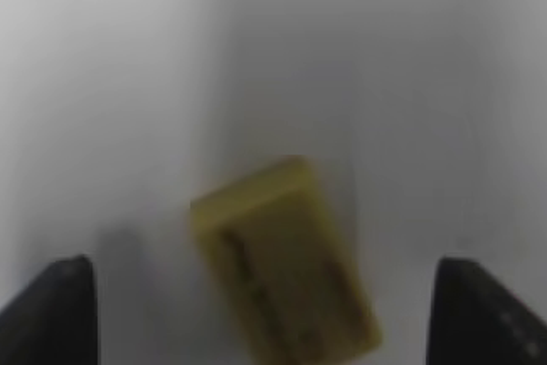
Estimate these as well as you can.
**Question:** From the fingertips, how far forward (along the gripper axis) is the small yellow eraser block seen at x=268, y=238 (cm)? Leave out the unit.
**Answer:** 1.2

